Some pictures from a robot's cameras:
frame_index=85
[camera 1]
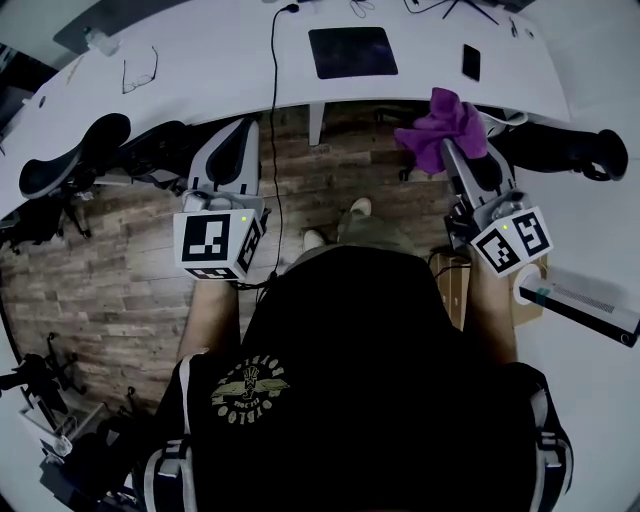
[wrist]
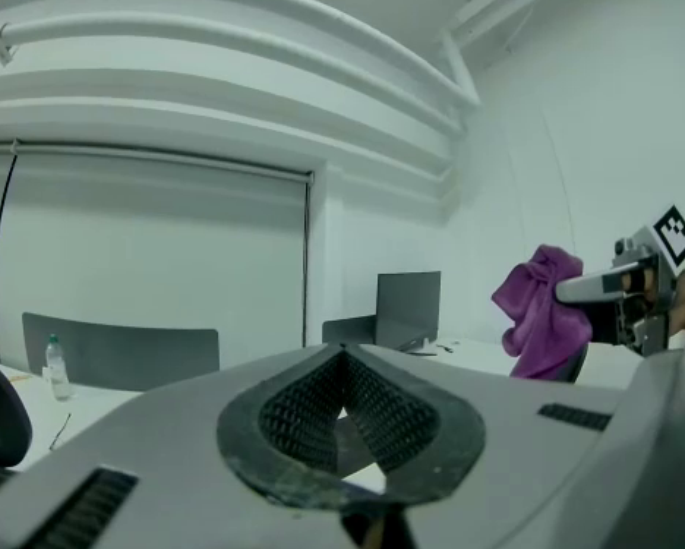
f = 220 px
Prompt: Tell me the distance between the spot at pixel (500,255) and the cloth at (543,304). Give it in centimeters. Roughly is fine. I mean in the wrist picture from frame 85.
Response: The distance is about 135 cm.

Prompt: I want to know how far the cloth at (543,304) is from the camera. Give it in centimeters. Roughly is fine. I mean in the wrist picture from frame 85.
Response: Roughly 21 cm from the viewpoint.

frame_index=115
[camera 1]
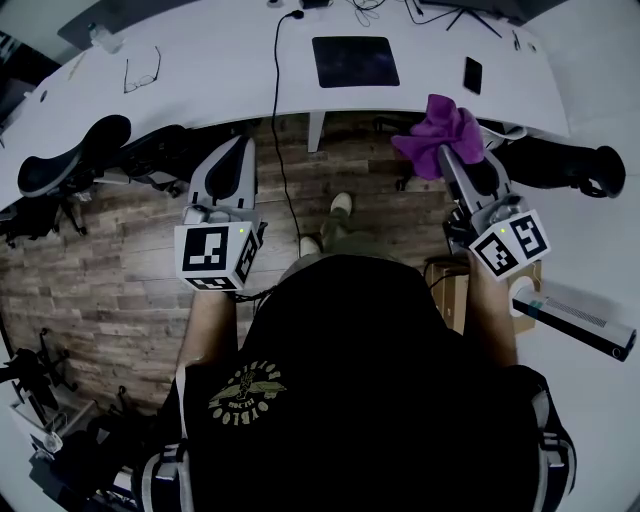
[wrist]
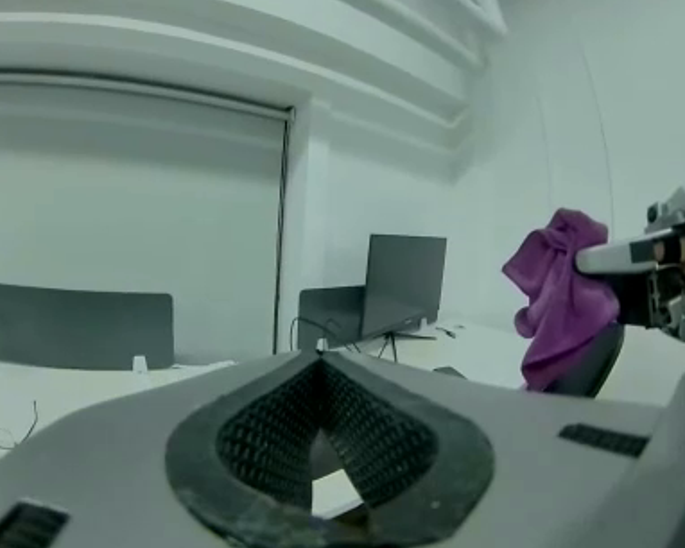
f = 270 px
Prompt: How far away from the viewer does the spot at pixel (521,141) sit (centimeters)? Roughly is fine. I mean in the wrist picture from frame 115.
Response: I'd say 125 cm.

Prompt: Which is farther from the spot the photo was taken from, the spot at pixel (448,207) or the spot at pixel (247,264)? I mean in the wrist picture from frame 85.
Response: The farther one is the spot at pixel (448,207).

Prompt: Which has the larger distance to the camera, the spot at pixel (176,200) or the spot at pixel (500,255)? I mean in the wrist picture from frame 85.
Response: Looks like the spot at pixel (500,255).

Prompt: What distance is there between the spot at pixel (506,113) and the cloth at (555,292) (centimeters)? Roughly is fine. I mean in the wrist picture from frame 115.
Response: 158 cm or so.

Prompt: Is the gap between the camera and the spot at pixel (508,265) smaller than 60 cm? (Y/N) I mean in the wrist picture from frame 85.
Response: N.

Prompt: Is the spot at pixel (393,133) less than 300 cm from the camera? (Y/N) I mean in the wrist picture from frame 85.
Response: Y.

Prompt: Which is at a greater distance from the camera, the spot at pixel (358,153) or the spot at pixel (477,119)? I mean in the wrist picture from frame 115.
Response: That would be the spot at pixel (477,119).

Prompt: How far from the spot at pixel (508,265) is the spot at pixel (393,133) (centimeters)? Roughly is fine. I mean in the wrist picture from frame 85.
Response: Roughly 112 cm.

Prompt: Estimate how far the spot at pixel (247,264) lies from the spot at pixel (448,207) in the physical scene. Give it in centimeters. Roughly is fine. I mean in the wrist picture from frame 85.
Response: 144 cm or so.

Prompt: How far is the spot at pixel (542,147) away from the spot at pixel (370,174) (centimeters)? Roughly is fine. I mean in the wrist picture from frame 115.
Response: Best guess: 97 cm.

